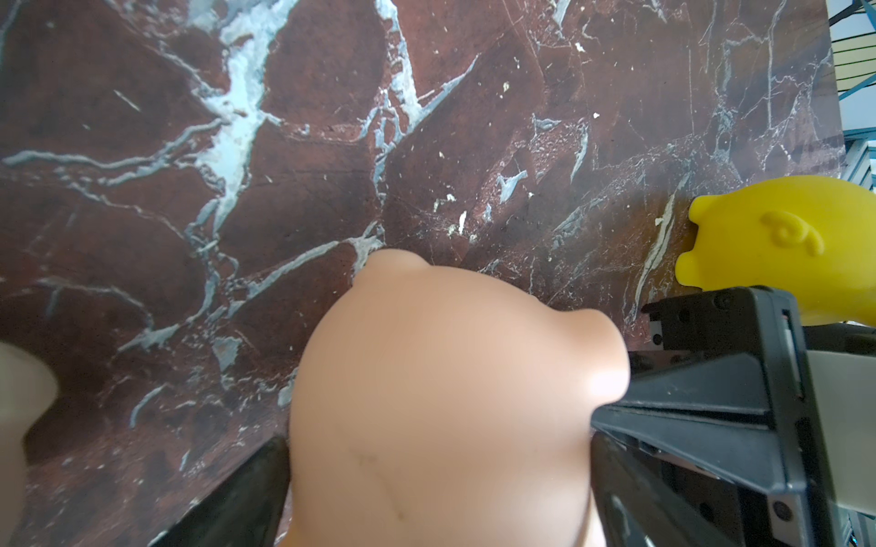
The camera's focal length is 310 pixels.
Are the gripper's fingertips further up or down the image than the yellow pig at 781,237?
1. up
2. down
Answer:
2. down
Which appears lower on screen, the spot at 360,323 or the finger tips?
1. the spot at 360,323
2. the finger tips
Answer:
2. the finger tips
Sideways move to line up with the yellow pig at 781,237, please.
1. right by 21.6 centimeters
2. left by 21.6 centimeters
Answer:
1. right by 21.6 centimeters
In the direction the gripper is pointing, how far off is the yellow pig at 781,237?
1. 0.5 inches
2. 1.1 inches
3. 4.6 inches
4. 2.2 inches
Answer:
3. 4.6 inches
